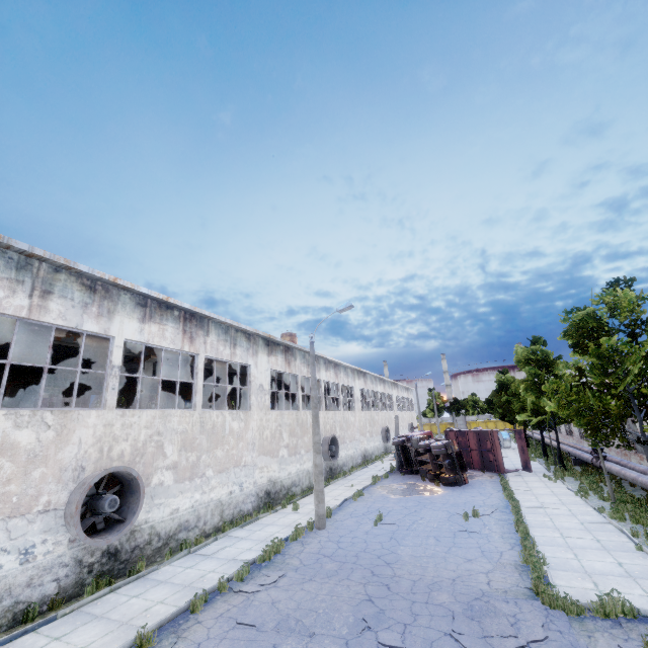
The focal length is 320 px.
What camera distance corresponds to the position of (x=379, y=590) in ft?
29.4

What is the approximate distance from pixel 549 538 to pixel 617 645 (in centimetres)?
617

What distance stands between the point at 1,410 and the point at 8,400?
16.6 m

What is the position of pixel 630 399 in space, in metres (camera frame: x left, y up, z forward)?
(-11.87, -2.92, 12.55)

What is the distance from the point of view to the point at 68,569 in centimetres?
949

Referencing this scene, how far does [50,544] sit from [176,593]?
3.85 m

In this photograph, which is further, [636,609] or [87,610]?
[87,610]

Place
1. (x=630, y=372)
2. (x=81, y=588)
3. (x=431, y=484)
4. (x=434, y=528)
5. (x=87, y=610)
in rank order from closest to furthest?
(x=87, y=610) < (x=81, y=588) < (x=630, y=372) < (x=434, y=528) < (x=431, y=484)

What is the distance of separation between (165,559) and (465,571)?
1030cm

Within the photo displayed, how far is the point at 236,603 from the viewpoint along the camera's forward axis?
873cm

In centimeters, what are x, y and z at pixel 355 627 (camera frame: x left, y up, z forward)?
(-73, -691, 739)

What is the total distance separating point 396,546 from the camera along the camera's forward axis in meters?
12.0

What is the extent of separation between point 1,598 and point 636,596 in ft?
51.8

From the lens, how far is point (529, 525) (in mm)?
13211

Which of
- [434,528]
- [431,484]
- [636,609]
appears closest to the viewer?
[636,609]

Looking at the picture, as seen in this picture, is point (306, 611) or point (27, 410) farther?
point (27, 410)

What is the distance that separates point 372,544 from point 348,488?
35.2 ft

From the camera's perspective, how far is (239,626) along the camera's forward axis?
775cm

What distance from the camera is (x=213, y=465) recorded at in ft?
49.8

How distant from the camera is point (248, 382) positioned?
18.9m

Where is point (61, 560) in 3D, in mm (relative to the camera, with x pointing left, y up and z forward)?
(7603, -6841, 9375)

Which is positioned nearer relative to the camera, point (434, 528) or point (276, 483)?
point (434, 528)

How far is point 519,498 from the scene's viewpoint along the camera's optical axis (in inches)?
683
